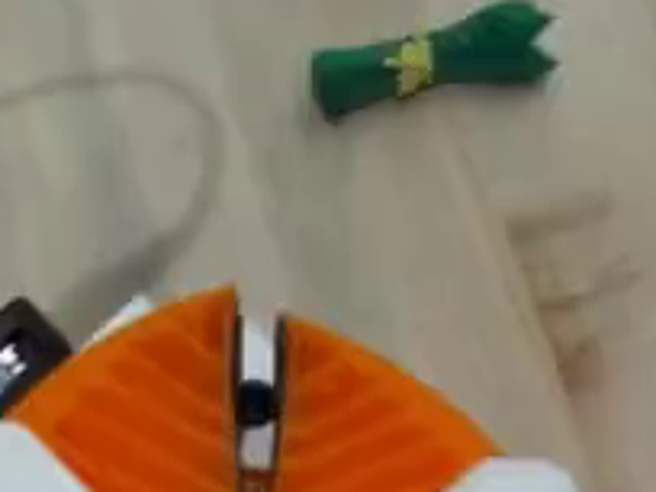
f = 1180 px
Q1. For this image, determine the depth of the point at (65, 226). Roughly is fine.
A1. Roughly 47 centimeters.

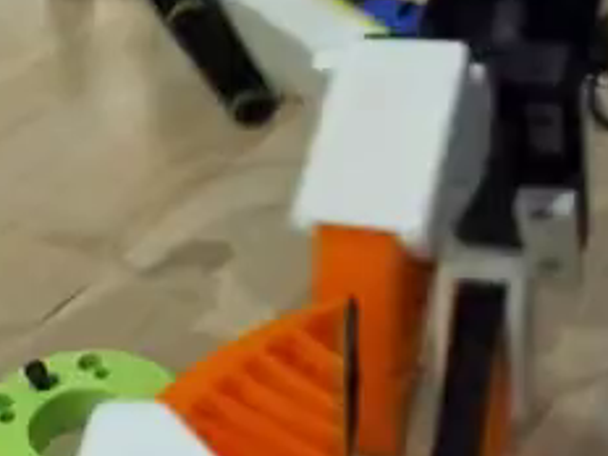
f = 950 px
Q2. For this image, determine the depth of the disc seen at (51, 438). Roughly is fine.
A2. Roughly 38 centimeters.

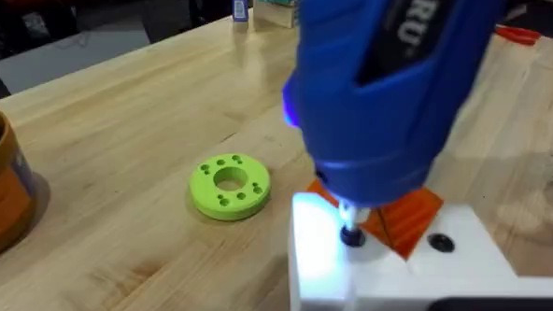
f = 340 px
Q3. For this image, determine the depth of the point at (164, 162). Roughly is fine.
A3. Roughly 42 centimeters.

